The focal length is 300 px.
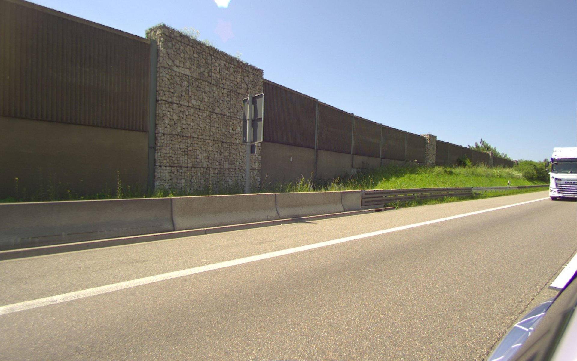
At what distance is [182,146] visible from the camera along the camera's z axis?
10.1m

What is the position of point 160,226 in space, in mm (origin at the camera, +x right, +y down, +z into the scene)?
(-3094, 1187, 7435)

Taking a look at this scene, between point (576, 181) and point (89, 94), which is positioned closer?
point (89, 94)

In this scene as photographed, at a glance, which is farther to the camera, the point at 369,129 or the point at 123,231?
the point at 369,129

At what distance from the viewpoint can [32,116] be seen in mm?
7443

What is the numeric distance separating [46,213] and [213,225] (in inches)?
146

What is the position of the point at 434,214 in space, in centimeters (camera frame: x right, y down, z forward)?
(600, 146, 1197)

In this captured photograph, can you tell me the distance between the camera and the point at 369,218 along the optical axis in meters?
10.8

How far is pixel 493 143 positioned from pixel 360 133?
168 feet

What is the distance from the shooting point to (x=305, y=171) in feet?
55.1

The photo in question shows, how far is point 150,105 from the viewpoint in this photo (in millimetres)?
9431

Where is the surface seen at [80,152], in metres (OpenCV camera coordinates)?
(-5.58, -0.65, 8.16)

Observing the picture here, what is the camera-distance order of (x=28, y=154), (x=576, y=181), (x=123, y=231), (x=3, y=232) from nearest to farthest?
(x=3, y=232)
(x=123, y=231)
(x=28, y=154)
(x=576, y=181)

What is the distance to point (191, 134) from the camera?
10.4m

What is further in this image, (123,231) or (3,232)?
(123,231)

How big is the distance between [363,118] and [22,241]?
20919 mm

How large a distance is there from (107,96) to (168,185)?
3.04 m

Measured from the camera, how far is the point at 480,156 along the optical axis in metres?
46.4

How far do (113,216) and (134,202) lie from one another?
529mm

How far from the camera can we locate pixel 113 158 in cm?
870

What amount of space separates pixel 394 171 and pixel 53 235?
2263 centimetres

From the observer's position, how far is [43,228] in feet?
19.8

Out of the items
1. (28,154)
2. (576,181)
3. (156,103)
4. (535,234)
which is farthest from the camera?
(576,181)
